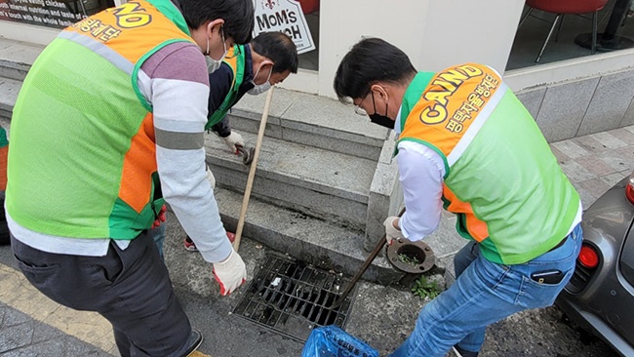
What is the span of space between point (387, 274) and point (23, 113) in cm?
233

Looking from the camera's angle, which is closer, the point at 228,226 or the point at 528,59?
the point at 228,226

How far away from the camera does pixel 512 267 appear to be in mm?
1632

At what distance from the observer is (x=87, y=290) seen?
1559 millimetres

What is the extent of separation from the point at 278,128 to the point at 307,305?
1599 mm

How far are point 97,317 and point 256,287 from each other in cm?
109

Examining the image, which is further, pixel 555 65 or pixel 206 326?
pixel 555 65

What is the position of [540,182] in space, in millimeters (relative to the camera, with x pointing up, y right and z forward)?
(-17, 868, 1518)

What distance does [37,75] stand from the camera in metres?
1.27

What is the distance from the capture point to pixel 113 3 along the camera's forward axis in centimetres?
463

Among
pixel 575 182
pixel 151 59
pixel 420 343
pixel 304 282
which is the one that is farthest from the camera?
pixel 575 182

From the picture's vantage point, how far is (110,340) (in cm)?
253

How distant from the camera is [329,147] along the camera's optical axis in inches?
137

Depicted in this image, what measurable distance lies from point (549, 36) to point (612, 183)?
5.50 feet

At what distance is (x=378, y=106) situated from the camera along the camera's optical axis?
5.66 feet

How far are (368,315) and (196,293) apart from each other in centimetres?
126

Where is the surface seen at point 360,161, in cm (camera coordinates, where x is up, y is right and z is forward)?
(15, 37, 336)

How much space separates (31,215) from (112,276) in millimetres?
374

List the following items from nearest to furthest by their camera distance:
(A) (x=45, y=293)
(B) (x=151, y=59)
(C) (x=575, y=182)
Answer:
(B) (x=151, y=59) < (A) (x=45, y=293) < (C) (x=575, y=182)

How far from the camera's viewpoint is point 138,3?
138 cm

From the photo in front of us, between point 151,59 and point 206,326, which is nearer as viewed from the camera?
point 151,59

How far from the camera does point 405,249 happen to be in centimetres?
294

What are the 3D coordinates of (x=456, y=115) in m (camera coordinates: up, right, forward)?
(0.23, 0.51, 1.42)
